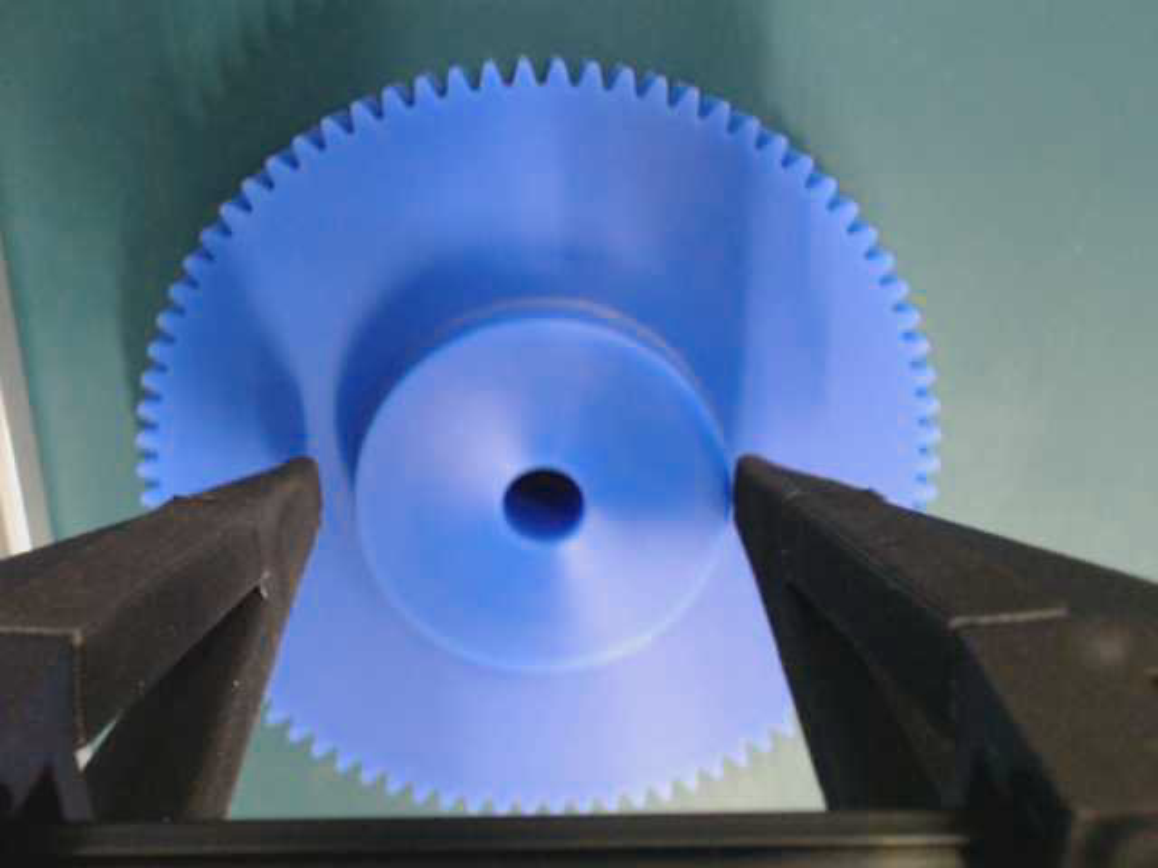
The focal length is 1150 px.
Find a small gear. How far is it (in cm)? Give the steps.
Pixel: (543, 254)
Endpoints: (353, 768), (706, 98)
Span in the image = sqrt((706 - 353)**2 + (768 - 98)**2) = 757 px
True span ~ 11.9 cm
Distance = focal length * true span / span in the image = 1150 * 11.9 / 757 = 18.1 cm
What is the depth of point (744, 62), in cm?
17.6
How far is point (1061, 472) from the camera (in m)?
0.20
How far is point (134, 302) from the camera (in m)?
0.18
